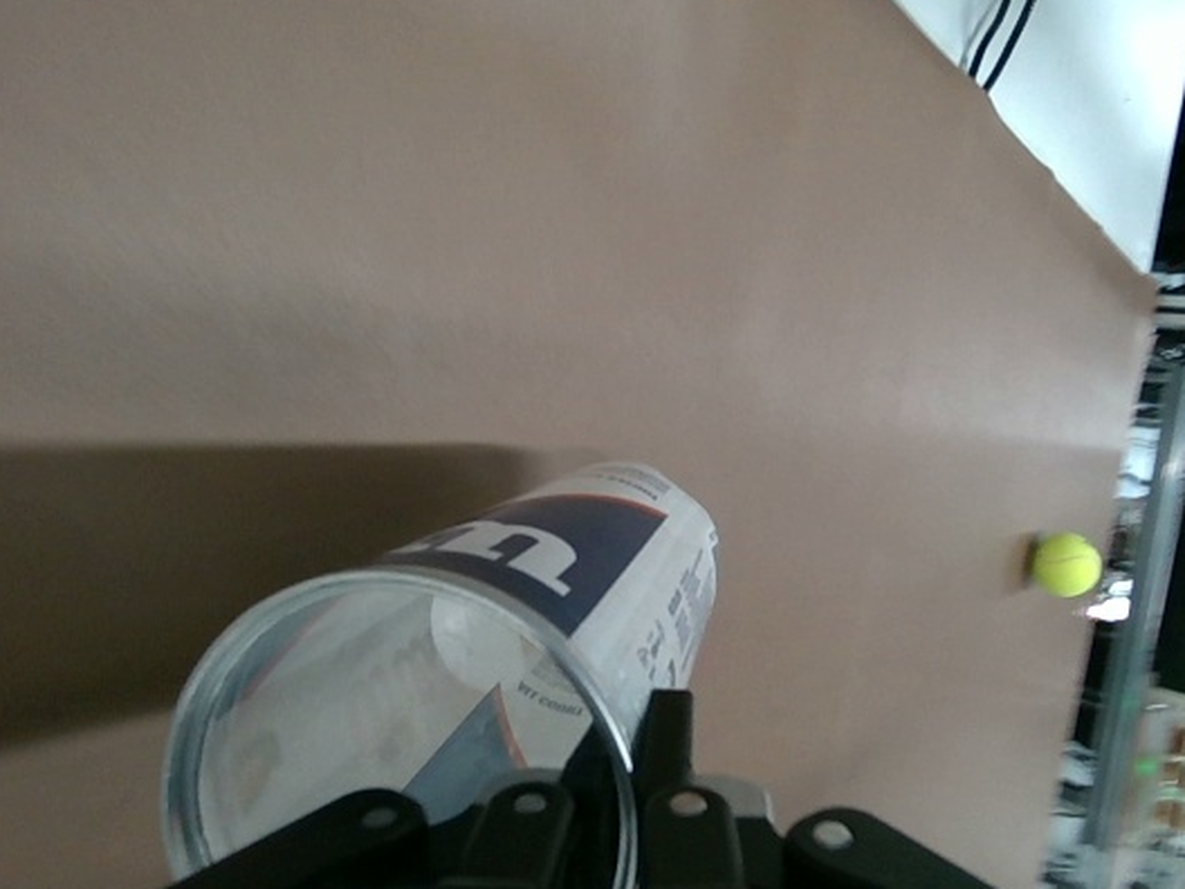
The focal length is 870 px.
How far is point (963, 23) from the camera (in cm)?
59.5
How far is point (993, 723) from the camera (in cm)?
93.0
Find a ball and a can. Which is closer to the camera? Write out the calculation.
Ball: pixel (1064, 560), depth ~ 89.7 cm
Can: pixel (452, 665), depth ~ 21.2 cm
Comparison: 21.2 < 89.7
Closer: can
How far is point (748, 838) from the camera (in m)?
0.118
